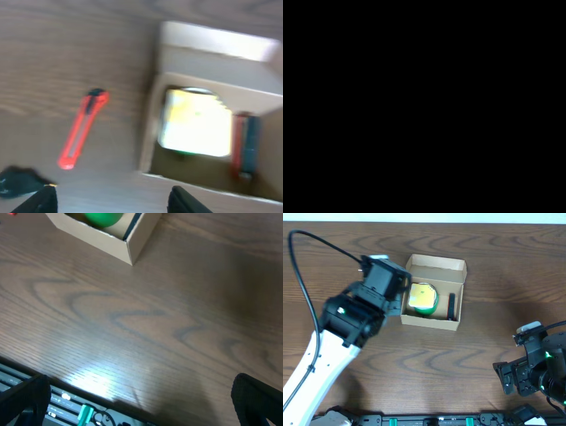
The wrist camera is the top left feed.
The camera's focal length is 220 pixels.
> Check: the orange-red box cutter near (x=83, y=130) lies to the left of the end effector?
yes
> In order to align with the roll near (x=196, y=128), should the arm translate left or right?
right
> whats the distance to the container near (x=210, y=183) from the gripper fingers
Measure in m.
0.314 meters
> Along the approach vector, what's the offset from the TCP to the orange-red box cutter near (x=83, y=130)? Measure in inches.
10.3 inches
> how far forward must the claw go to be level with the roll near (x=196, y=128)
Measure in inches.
6.8 inches
